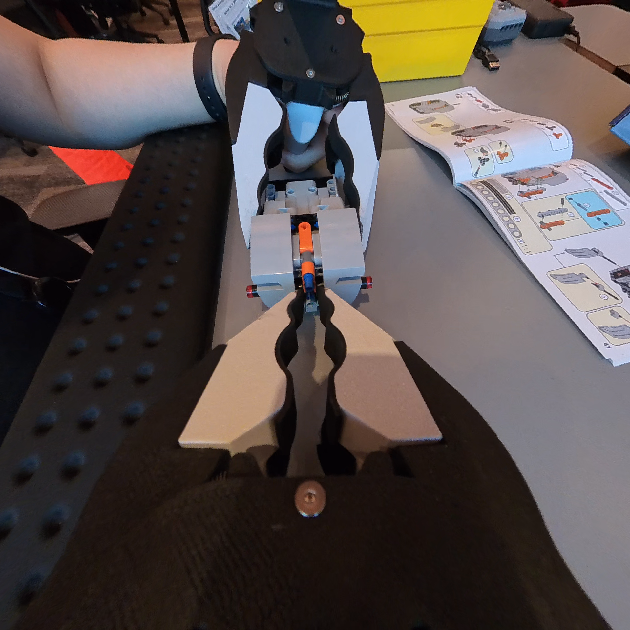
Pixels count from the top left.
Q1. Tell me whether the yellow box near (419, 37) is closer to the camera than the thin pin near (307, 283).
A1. No.

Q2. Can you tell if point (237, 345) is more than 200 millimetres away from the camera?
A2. No.

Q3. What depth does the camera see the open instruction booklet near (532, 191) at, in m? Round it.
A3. Depth: 0.23 metres.

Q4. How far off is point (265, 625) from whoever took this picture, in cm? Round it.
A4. Roughly 4 centimetres from the viewpoint.

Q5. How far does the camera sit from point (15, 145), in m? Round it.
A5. 1.82 metres from the camera.

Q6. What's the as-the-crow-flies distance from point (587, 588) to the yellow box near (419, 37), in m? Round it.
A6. Looks like 0.52 metres.

